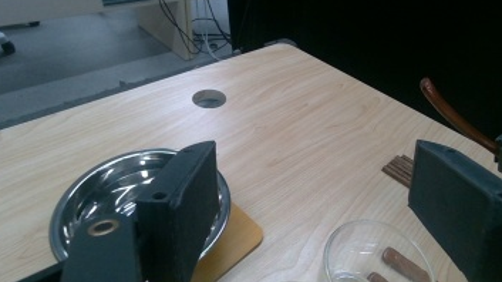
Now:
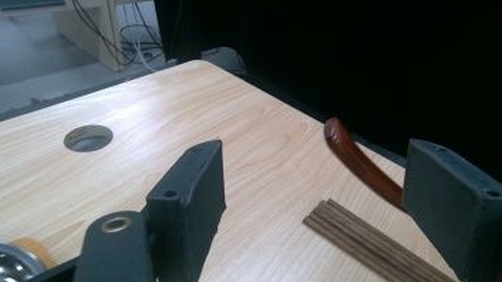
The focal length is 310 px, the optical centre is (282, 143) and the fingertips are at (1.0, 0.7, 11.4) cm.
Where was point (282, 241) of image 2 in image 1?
[366, 181]
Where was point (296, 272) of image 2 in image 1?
[379, 203]
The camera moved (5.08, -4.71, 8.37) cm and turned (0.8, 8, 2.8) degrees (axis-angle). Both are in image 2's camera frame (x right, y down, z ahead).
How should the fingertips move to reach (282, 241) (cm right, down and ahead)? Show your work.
Match in image 1: (366, 181)
Lens distortion: small
With the camera's turn undone = (366, 181) rotated by (-0.8, -8, -2.8) degrees = (323, 181)
Parallax in y = 181 - 241 = -60 px
Pixels from centre = 181 - 143 = 38 px
Depth = (focal length * move down - pixels from centre * move ahead) / parallax = (310 * (-4.71) - 38 * 8.37) / (-60) = (-1460.1 - 318.06) / (-60) = -1778.16 / (-60) = 29.6 cm
Right of the camera = (x - centre x) * depth / focal length = (282 - 282) * 29.6 / 310 = 0.0 cm
Down from the camera = (y - centre y) * depth / focal length = (241 - 143) * 29.6 / 310 = 9.4 cm
From the fingertips = (right, down, depth) - fingertips = (0.0, 9.4, 29.6) - (1.0, 0.7, 11.4) = (-1.0, 8.7, 18.2) cm
Between the fingers? no
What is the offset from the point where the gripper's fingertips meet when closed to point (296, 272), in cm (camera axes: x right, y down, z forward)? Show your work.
Match in image 1: (379, 203)
Lens distortion: small
With the camera's turn undone = (379, 203) rotated by (-0.8, -8, -2.8) degrees = (336, 202)
Parallax in y = 202 - 272 = -70 px
Pixels from centre = 202 - 143 = 59 px
Depth = (focal length * move down - pixels from centre * move ahead) / parallax = (310 * (-4.71) - 59 * 8.37) / (-70) = (-1460.1 - 493.83) / (-70) = -1953.93 / (-70) = 27.9 cm
Right of the camera = (x - centre x) * depth / focal length = (296 - 282) * 27.9 / 310 = 1.3 cm
Down from the camera = (y - centre y) * depth / focal length = (272 - 143) * 27.9 / 310 = 11.6 cm
From the fingertips = (right, down, depth) - fingertips = (1.3, 11.6, 27.9) - (1.0, 0.7, 11.4) = (0.3, 10.9, 16.5) cm
Between the fingers? no
